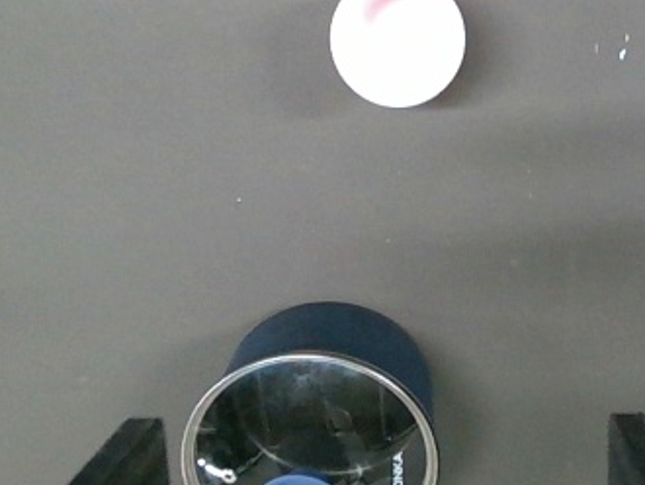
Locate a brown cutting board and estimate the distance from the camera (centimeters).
no brown cutting board in this image
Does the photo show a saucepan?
yep
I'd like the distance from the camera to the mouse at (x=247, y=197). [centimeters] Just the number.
not in frame
